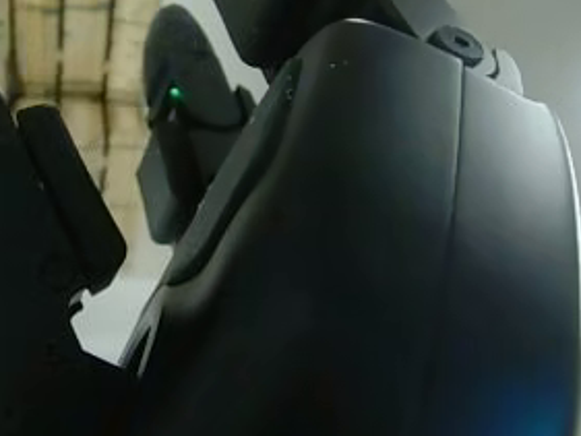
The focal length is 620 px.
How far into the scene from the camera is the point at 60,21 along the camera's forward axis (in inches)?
124.39

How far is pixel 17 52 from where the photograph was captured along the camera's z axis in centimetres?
317.4

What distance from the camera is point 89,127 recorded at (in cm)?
336.3

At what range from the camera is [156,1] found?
3.305 metres

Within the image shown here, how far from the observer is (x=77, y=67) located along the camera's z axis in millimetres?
3386
